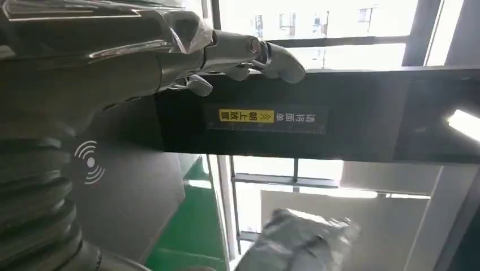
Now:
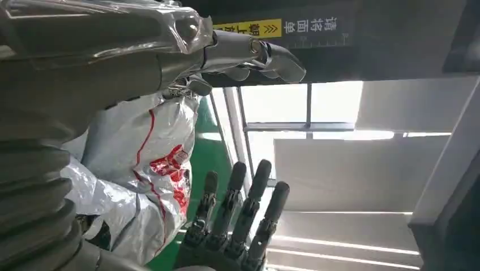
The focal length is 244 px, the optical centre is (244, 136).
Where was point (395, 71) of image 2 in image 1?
[359, 155]
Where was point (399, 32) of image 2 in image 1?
[360, 128]
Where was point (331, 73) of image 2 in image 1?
[311, 152]
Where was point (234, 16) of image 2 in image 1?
[238, 104]
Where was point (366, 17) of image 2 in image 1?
[336, 116]
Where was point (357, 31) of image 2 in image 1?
[330, 124]
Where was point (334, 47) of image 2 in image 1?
[313, 134]
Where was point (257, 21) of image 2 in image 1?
[255, 110]
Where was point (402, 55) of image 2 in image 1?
[363, 144]
